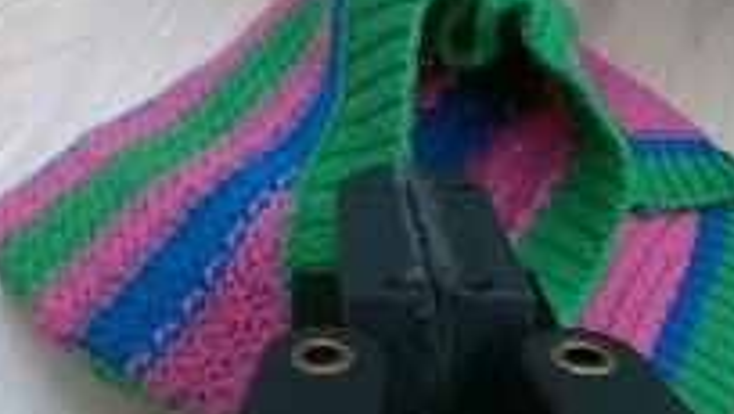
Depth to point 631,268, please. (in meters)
0.200 meters.

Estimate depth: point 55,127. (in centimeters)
20.1 centimeters.

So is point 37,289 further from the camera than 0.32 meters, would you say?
Nope.

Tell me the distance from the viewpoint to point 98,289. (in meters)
0.151 meters.

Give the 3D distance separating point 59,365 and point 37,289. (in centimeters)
2.7 centimeters.

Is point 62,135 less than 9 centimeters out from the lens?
Nope.

